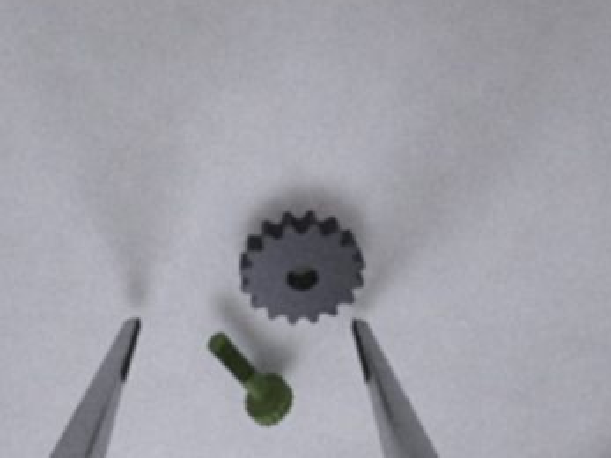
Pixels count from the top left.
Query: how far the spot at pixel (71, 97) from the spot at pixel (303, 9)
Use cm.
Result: 6.7 centimeters
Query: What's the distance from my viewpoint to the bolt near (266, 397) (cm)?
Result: 16.3 centimeters
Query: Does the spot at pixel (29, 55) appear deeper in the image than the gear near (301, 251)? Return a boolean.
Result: false
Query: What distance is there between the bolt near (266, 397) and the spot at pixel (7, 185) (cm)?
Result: 11.7 centimeters
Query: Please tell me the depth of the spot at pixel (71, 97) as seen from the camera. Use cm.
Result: 10.7 centimeters
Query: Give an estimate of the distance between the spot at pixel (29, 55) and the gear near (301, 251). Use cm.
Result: 9.4 centimeters
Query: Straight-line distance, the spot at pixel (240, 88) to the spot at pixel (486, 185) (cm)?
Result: 8.1 centimeters
